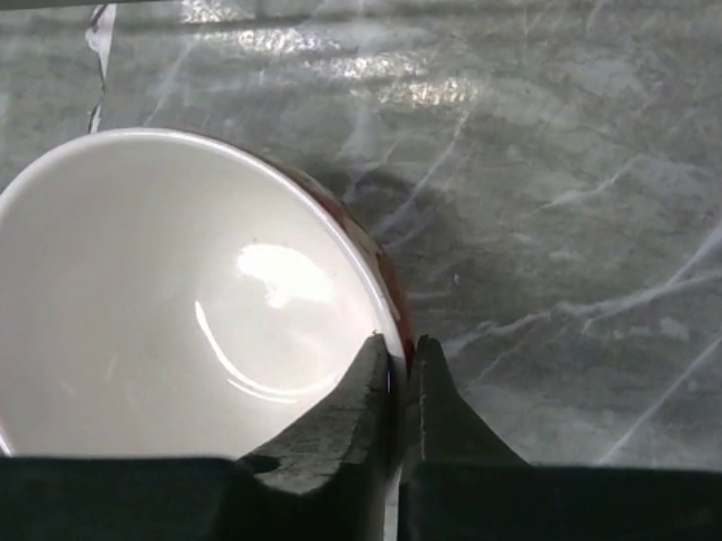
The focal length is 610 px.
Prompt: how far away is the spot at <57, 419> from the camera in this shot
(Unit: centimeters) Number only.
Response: 17.5

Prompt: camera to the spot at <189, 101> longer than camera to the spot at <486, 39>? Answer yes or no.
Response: Yes

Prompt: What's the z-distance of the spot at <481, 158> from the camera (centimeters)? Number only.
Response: 17.8

